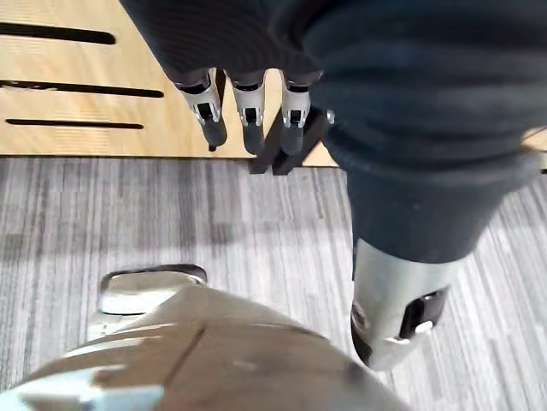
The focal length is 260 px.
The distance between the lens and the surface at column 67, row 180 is 60.1 centimeters.
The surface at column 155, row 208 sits 63.4 centimeters from the camera.
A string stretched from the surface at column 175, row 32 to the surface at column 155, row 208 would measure 62.4 centimeters.
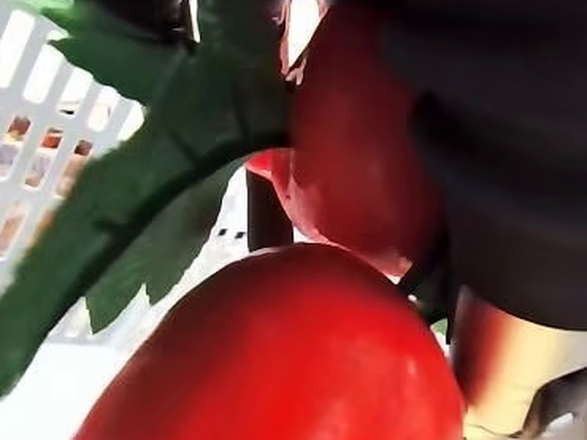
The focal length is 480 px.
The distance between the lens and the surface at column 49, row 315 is 11.5 centimeters.
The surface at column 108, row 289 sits 13.2 centimeters from the camera.
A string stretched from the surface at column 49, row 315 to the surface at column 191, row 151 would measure 5.1 centimeters.
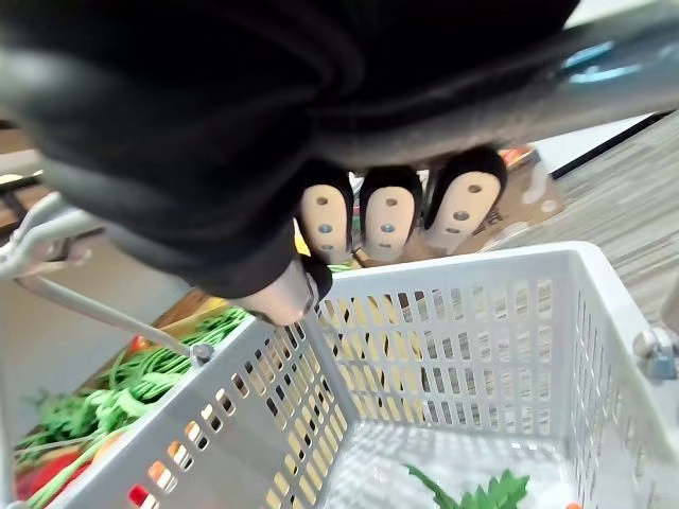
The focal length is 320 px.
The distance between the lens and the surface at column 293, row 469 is 28.1 centimeters.
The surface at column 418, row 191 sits 8.1 centimeters from the camera.
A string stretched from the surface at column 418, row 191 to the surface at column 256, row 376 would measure 22.8 centimeters.
